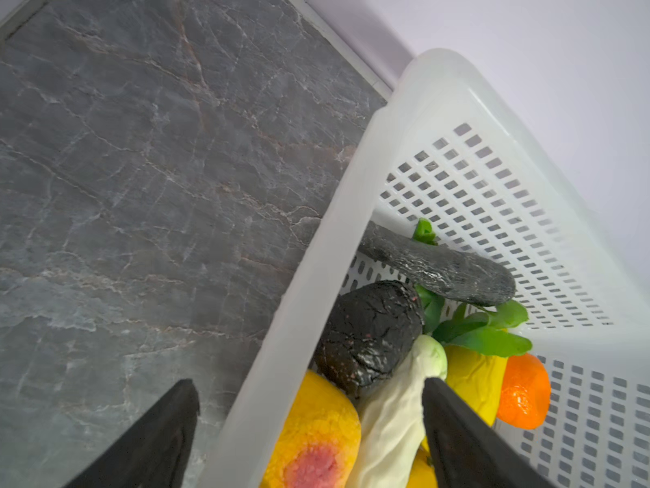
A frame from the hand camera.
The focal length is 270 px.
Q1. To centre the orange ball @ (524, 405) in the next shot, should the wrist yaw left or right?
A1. right

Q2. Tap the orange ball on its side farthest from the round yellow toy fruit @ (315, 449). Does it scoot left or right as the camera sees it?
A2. left

